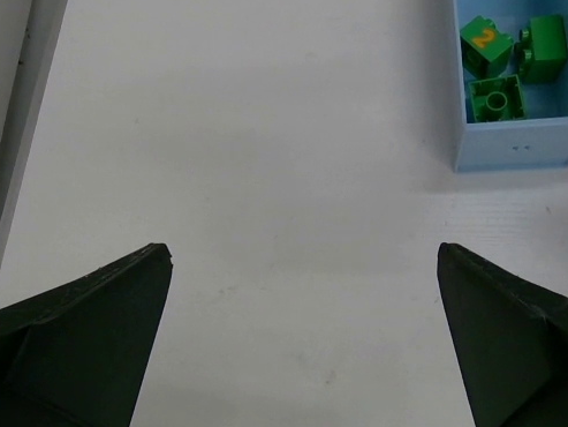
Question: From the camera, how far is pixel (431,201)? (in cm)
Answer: The camera is 30.2 centimeters from pixel (431,201).

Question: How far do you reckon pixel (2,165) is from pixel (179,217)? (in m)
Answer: approx 0.263 meters

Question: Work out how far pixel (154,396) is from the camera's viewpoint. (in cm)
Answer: Maybe 32.4 centimeters.

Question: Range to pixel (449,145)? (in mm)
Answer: I'd estimate 307 millimeters.

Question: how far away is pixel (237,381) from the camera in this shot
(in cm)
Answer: Somewhere near 31.0 centimeters.

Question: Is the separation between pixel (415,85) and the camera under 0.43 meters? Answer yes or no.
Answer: yes

